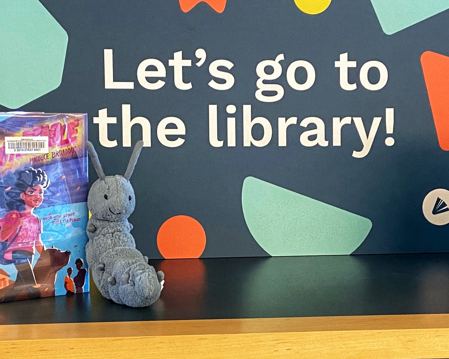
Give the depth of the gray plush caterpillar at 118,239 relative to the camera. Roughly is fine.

Depth: 88cm.

